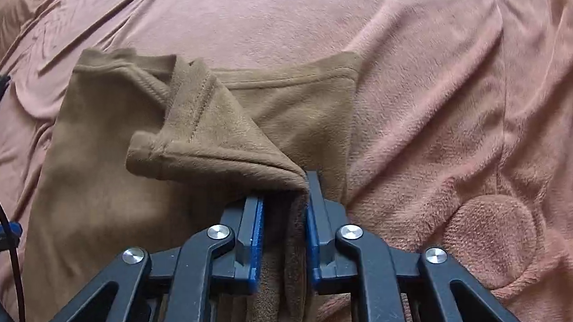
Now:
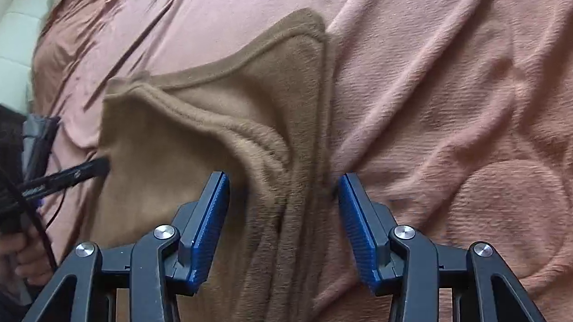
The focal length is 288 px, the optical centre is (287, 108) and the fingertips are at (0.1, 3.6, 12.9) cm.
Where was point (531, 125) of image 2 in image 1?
[513, 168]
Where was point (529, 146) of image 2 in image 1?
[510, 184]
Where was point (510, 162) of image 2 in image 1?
[495, 195]
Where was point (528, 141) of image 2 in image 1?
[509, 180]
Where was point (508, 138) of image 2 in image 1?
[494, 176]
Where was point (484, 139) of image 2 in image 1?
[477, 175]
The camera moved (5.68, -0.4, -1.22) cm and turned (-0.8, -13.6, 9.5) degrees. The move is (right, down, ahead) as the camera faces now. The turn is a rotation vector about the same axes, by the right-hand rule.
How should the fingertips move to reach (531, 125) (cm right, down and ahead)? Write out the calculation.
In image 1: (513, 168)
Lens distortion: too large to triangulate
Estimated depth ≈ 11.2 cm
Right of the camera ≈ 13.1 cm
Down from the camera ≈ 0.9 cm
From the fingertips = (right, down, depth) - fingertips = (13.1, 0.9, 11.2) - (0.1, 3.6, 12.9) = (13.0, -2.7, -1.7) cm
Would closing now pinch that exact spot? no
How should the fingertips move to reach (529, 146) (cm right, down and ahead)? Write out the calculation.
In image 1: (510, 184)
Lens distortion: too large to triangulate
Estimated depth ≈ 11.0 cm
Right of the camera ≈ 12.8 cm
Down from the camera ≈ 2.0 cm
From the fingertips = (right, down, depth) - fingertips = (12.8, 2.0, 11.0) - (0.1, 3.6, 12.9) = (12.7, -1.6, -1.9) cm
Would closing now pinch that exact spot? no
